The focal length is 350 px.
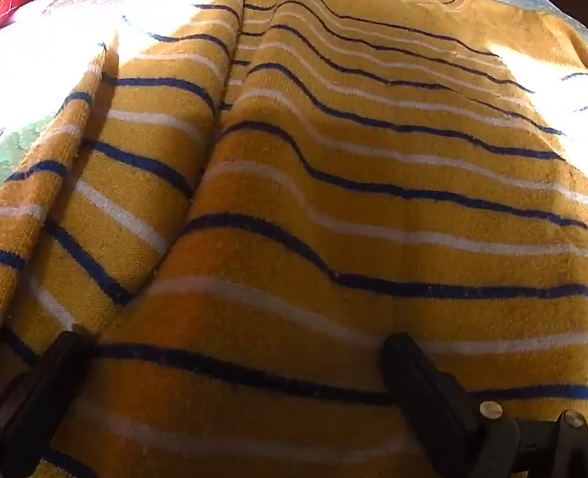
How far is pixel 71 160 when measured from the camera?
114mm

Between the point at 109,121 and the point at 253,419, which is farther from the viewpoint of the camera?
the point at 109,121

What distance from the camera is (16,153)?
0.14 m

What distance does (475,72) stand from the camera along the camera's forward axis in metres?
0.20

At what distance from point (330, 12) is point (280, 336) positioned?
0.24 metres

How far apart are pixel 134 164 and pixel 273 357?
9.1 cm

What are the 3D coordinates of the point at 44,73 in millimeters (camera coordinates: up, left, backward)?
(121, 174, -180)

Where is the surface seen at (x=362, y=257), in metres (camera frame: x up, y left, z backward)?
(-0.006, -0.024, -0.120)

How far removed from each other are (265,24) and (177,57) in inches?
3.21

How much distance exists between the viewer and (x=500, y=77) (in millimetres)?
201

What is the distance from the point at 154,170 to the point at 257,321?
73 millimetres

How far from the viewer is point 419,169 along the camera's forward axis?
0.470 feet

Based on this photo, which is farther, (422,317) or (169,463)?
(422,317)

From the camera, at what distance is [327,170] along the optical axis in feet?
0.45

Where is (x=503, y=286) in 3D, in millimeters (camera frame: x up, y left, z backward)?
(-18, -80, -113)

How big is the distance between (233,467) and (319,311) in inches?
2.07

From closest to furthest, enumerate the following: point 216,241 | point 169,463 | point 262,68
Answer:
1. point 169,463
2. point 216,241
3. point 262,68

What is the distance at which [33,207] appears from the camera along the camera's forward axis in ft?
0.32

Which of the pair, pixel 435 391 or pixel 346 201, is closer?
pixel 435 391

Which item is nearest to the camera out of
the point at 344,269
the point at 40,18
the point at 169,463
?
the point at 169,463

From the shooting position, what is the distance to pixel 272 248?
99 millimetres

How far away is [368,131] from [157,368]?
131 millimetres

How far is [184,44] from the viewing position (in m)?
0.16
